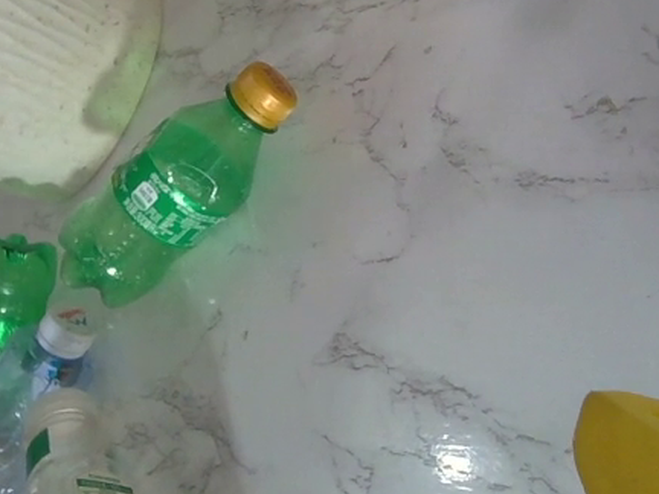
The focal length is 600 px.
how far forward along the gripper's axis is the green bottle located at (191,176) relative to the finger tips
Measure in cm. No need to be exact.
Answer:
About 19 centimeters along the axis.
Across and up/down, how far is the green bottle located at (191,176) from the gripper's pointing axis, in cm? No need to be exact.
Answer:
You'd move 4 centimeters left and 4 centimeters down.
